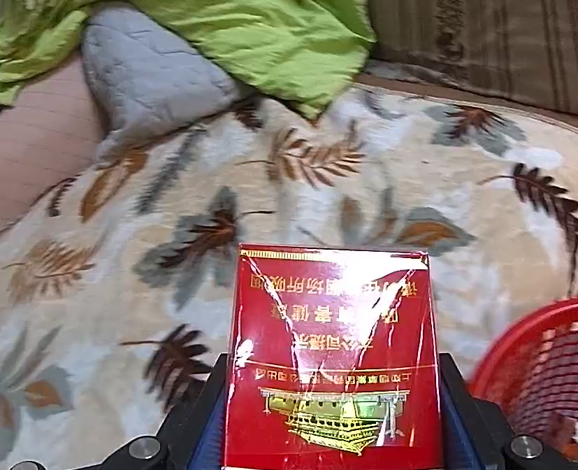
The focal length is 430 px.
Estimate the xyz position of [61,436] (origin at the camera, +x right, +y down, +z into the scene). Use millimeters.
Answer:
(-182, 152, 275)

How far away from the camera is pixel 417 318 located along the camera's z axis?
0.107m

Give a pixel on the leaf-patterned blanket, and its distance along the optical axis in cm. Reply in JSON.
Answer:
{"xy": [73, 277], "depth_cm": 43.8}

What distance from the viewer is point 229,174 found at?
0.518 meters

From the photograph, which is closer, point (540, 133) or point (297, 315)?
point (297, 315)

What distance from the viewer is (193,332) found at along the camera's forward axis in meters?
0.329

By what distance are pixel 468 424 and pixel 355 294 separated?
46 millimetres

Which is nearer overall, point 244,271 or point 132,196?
point 244,271

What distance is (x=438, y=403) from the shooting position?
0.312ft

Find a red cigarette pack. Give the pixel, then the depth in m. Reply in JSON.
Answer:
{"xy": [332, 382], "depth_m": 0.100}

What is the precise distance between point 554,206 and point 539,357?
16.7 centimetres

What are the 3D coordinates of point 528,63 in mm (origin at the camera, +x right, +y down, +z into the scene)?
(309, -231, 471)

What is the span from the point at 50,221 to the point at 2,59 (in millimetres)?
376

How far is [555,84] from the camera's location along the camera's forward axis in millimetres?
452

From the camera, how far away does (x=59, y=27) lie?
0.653m

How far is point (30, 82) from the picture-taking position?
2.180ft

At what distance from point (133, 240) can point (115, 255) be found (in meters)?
0.026

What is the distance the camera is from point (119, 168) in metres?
0.635

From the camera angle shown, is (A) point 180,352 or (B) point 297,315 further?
(A) point 180,352
